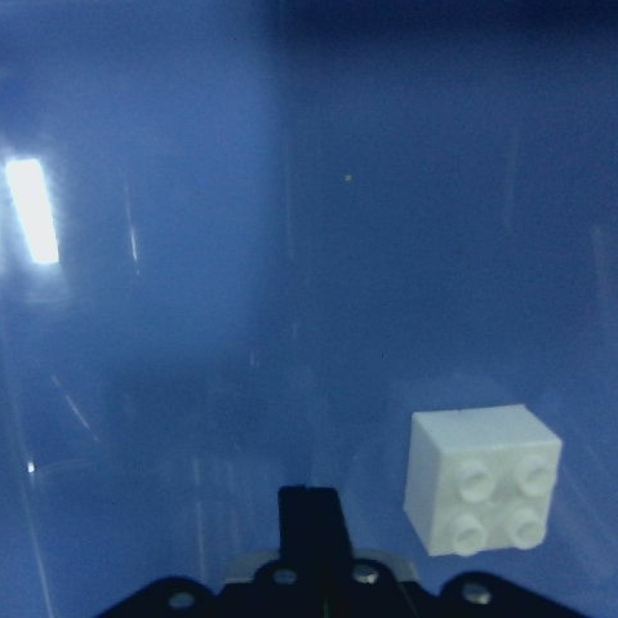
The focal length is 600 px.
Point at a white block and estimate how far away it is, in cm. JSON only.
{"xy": [481, 479], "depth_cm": 14.7}
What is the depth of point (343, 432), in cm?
16.3
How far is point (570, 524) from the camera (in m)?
0.185
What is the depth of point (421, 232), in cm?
14.8
